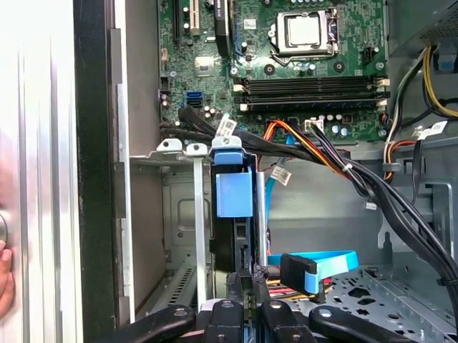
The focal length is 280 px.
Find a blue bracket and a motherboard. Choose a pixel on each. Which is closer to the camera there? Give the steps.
Blue bracket: pixel (333, 264), depth ≈ 16.6 cm
Motherboard: pixel (299, 62), depth ≈ 30.4 cm
Depths: 16.6 < 30.4
Closer: blue bracket
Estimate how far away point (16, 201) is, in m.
0.34
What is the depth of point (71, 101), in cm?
33.4
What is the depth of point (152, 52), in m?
0.29
